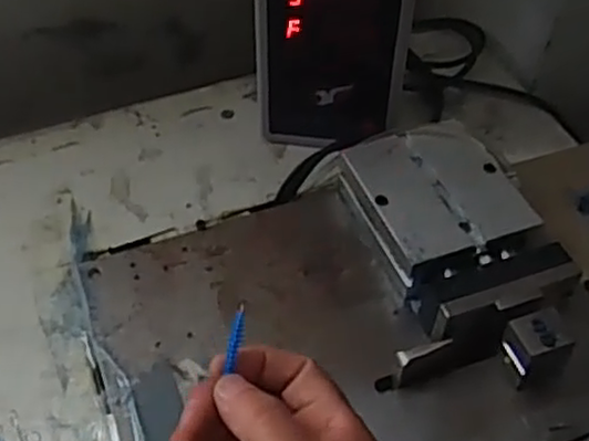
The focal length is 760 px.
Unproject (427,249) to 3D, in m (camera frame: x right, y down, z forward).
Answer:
(0.084, 0.018, 0.487)

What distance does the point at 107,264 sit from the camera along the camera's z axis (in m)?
0.53

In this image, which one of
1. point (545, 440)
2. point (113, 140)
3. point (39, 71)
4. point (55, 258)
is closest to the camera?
point (545, 440)

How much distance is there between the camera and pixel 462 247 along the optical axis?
49.0 centimetres

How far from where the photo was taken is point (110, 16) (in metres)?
0.70

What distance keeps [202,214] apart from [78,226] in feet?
0.31

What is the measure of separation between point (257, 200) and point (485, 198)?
169mm

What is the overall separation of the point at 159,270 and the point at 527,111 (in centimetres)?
34.6

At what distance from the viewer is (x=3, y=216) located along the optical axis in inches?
22.35

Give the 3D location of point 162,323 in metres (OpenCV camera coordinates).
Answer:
(-0.087, 0.068, 0.495)

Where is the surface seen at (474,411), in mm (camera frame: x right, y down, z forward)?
(106, 114, 462)

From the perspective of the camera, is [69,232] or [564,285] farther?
[69,232]

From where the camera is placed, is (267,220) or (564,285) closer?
(564,285)

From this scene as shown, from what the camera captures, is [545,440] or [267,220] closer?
[545,440]

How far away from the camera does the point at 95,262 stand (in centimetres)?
52.6

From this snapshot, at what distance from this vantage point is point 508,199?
20.41 inches

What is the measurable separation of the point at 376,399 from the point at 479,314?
8.1cm

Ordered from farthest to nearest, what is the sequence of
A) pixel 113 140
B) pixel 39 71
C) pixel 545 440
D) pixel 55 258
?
pixel 39 71 → pixel 113 140 → pixel 55 258 → pixel 545 440

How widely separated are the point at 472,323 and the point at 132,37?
44.1 cm

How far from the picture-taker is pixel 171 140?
2.038ft

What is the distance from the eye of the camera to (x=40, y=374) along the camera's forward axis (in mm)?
481

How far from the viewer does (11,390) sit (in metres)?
0.47

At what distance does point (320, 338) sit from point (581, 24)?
1.138 feet
